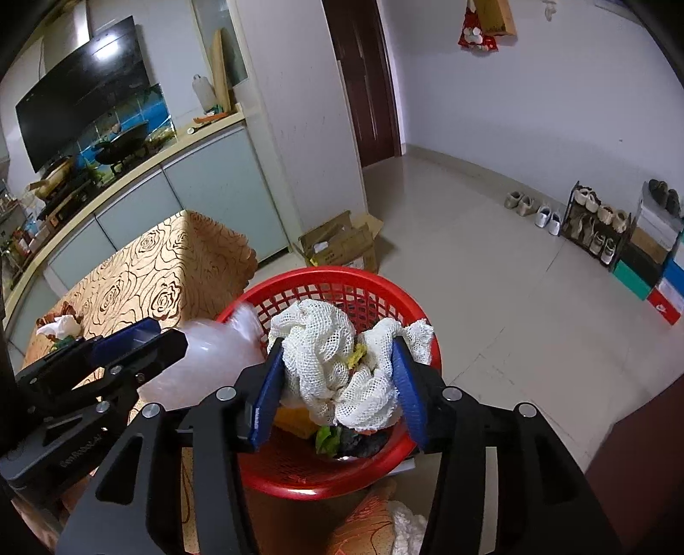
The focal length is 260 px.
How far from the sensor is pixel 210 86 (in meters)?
1.014

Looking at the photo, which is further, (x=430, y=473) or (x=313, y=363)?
(x=430, y=473)

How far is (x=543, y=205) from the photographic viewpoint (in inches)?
46.01

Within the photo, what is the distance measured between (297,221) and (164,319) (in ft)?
2.667

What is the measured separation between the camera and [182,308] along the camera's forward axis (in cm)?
25.6

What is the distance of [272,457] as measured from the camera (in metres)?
0.189

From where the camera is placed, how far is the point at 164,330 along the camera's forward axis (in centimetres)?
23.3

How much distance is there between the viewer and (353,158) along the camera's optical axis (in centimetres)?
95.4

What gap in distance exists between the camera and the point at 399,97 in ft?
5.798

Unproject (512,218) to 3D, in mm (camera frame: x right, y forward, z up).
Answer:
(995, 1250, 354)

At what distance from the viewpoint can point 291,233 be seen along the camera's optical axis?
46.80 inches

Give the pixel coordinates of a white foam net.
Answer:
(334, 354)

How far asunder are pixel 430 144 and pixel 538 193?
3.187 ft

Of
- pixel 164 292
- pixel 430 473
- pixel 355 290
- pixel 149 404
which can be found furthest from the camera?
pixel 430 473

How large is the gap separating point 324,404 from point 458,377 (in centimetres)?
82.2

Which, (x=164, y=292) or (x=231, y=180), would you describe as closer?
(x=164, y=292)

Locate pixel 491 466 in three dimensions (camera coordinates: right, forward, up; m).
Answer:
(0.451, 0.538, -0.554)

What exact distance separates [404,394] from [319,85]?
0.937 metres
